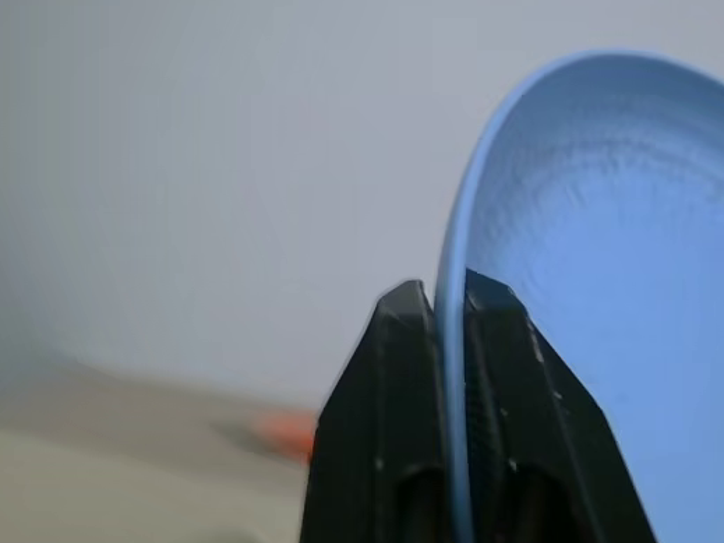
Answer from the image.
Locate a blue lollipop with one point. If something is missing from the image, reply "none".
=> none
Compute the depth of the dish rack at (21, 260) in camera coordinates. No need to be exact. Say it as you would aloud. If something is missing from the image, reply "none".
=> none
Find the distance between the blue plate at (624, 320) and the spot at (449, 490). No need to be exact. Say it as you would aloud. If something is missing from the image, reply "none".
=> Nine centimetres
